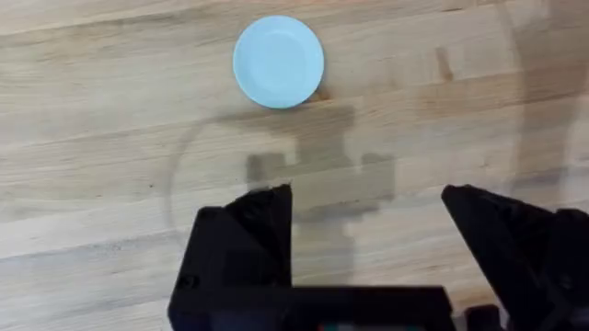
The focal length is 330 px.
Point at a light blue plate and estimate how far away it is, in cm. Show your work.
Pixel: (279, 62)
Opposite edges: (232, 62), (324, 62)
Apparent span = 324 - 232 = 92 px
Actual span ≈ 11.6 cm
Distance = focal length * actual span / apparent span = 330 * 11.6 / 92 = 41.6 cm
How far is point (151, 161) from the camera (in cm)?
43.4
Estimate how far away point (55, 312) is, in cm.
44.4
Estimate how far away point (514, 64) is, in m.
0.448
